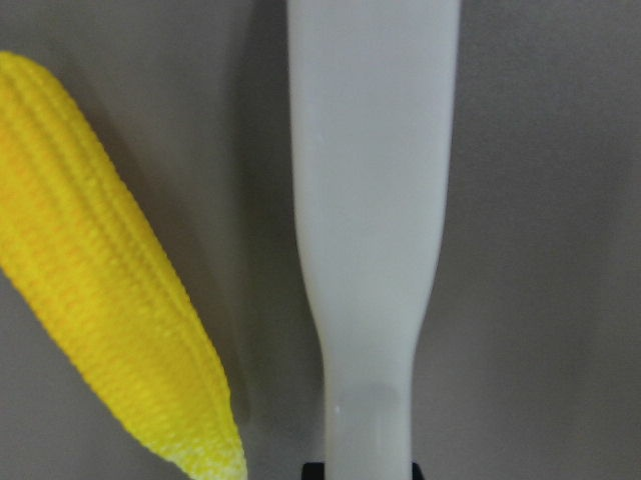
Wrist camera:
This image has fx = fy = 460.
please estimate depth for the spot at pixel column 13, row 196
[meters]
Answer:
0.138 m.
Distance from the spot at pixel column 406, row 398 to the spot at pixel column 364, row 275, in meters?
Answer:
0.039 m.
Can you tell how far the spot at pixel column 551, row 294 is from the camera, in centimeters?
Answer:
18.0 cm.
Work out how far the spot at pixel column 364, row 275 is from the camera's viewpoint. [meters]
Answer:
0.129 m.
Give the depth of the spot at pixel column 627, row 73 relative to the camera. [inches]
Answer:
6.4 in.
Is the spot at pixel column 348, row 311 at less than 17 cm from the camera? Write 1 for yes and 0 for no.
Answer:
1
